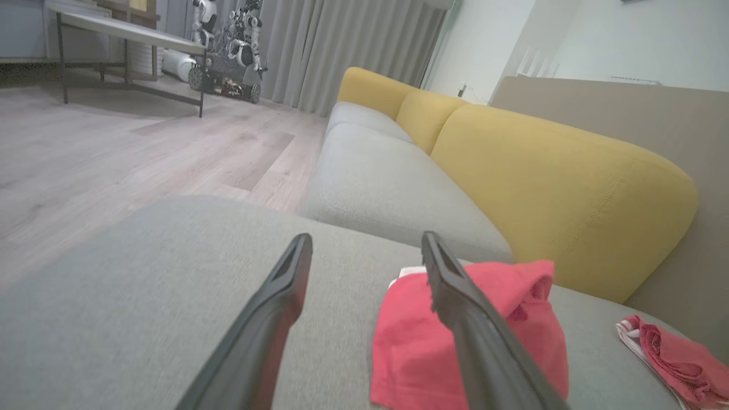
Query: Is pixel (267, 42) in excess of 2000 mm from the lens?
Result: yes
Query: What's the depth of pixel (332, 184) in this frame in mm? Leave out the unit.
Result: 717
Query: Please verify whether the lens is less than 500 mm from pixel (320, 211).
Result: no
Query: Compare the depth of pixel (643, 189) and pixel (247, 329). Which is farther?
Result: pixel (643, 189)
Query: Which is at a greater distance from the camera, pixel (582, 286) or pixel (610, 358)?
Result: pixel (582, 286)
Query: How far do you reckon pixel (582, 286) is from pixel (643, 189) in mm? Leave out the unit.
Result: 269
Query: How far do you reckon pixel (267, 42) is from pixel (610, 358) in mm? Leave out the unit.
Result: 3882
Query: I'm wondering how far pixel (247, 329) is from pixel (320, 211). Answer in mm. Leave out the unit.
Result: 580
